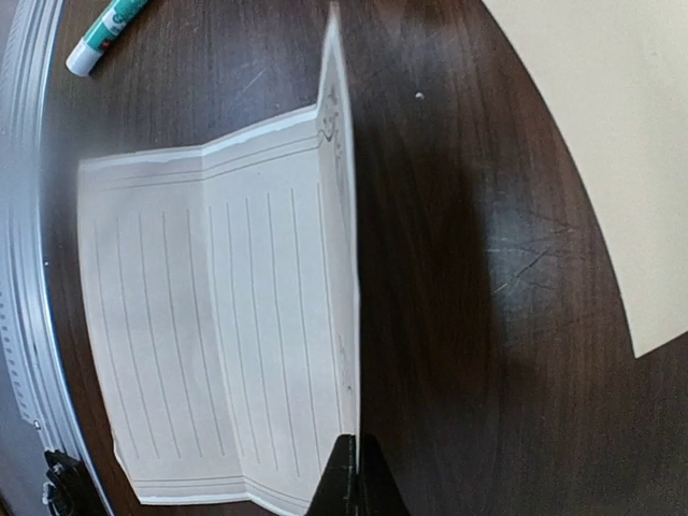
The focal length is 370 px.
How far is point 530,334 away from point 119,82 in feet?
0.836

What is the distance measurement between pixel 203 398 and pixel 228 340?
3.5 cm

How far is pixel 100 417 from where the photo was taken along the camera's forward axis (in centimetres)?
19.8

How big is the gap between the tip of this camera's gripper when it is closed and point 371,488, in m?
0.028

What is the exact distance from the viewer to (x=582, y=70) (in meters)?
0.112

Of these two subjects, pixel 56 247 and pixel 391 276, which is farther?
pixel 56 247

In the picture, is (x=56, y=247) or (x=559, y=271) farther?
(x=56, y=247)

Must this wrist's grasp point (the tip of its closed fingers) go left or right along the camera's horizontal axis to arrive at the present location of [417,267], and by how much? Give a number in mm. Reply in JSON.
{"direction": "right", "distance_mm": 24}

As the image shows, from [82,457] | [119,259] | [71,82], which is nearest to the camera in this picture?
[119,259]

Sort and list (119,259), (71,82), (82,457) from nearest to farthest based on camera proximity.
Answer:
(119,259) < (71,82) < (82,457)

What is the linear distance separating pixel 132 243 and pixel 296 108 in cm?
9.8

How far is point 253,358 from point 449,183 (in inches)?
4.38

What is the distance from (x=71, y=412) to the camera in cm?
21.1

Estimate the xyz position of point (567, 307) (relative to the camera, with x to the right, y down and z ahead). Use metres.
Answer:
(0.082, 0.020, 0.120)

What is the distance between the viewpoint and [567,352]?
12.1cm

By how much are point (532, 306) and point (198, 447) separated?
0.170 metres

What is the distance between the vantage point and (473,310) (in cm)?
13.1

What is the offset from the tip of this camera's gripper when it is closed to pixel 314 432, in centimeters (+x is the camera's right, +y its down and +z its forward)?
(-1.7, 2.4, 5.6)

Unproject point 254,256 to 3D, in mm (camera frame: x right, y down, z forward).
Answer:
(-40, 0, 152)

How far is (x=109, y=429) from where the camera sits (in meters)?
0.196

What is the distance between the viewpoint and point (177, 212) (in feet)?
0.513

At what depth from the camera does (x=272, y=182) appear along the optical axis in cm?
14.8

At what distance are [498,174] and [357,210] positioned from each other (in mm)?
55

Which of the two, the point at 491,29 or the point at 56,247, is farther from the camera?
the point at 56,247

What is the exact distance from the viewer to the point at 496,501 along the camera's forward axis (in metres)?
0.130

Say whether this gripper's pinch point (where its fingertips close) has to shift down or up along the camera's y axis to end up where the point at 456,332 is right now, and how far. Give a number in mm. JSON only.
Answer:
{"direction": "up", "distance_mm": 25}

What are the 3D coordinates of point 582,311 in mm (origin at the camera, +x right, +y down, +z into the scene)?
(89, 21, 119)
